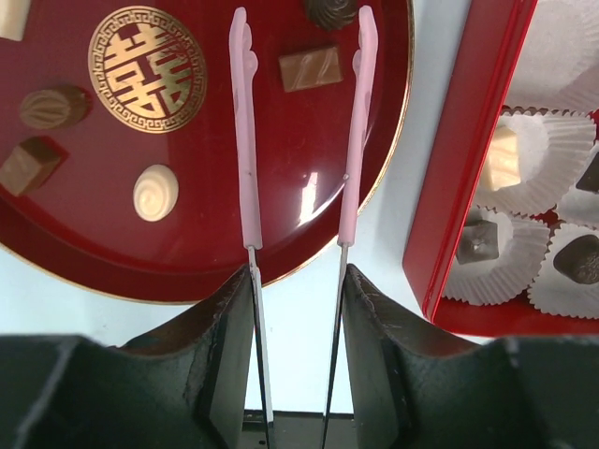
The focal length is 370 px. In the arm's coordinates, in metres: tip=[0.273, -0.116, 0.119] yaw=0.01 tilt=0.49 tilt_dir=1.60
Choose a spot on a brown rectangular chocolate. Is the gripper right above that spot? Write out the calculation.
Brown rectangular chocolate: at (311, 69)
Spot straight below the gripper: (301, 193)
Offset right in the image ≈ 0.006 m
Offset up in the image ≈ 0.077 m
Image right, in the arm's axes = (cos(yaw), sin(yaw)) = (cos(0.01), sin(0.01)) = (1.000, 0.010)
Image up, in the arm's axes = (-sin(yaw), cos(yaw)) = (-0.010, 1.000)
Move = offset right * image right + offset up * image up = 0.006 * (1.000, 0.010) + 0.077 * (-0.010, 1.000) = (0.005, 0.077) m
Goal = tip + move = (0.273, -0.116) + (0.005, 0.077) = (0.278, -0.039) m
Distance to move = sqrt(0.005^2 + 0.077^2) = 0.077 m
Lined up (within 0.02 m)? 0.077 >= 0.02, so no
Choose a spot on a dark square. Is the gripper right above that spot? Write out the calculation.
Dark square: at (479, 245)
Spot straight below the gripper: (301, 193)
Offset right in the image ≈ 0.120 m
Offset up in the image ≈ -0.032 m
Image right, in the arm's axes = (cos(yaw), sin(yaw)) = (cos(0.01), sin(0.01)) = (1.000, 0.010)
Image up, in the arm's axes = (-sin(yaw), cos(yaw)) = (-0.010, 1.000)
Move = offset right * image right + offset up * image up = 0.120 * (1.000, 0.010) + (-0.032) * (-0.010, 1.000) = (0.120, -0.031) m
Goal = tip + move = (0.273, -0.116) + (0.120, -0.031) = (0.393, -0.147) m
Distance to move = sqrt(0.120^2 + (-0.031)^2) = 0.124 m
Lined up (within 0.02 m)? 0.124 >= 0.02, so no
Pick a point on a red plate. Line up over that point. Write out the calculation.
Red plate: at (78, 228)
Spot straight below the gripper: (301, 193)
Offset right in the image ≈ -0.162 m
Offset up in the image ≈ -0.026 m
Image right, in the arm's axes = (cos(yaw), sin(yaw)) = (cos(0.01), sin(0.01)) = (1.000, 0.010)
Image up, in the arm's axes = (-sin(yaw), cos(yaw)) = (-0.010, 1.000)
Move = offset right * image right + offset up * image up = -0.162 * (1.000, 0.010) + (-0.026) * (-0.010, 1.000) = (-0.162, -0.028) m
Goal = tip + move = (0.273, -0.116) + (-0.162, -0.028) = (0.111, -0.144) m
Distance to move = sqrt((-0.162)^2 + (-0.028)^2) = 0.164 m
Lined up already (within 0.02 m)? 0.164 >= 0.02, so no
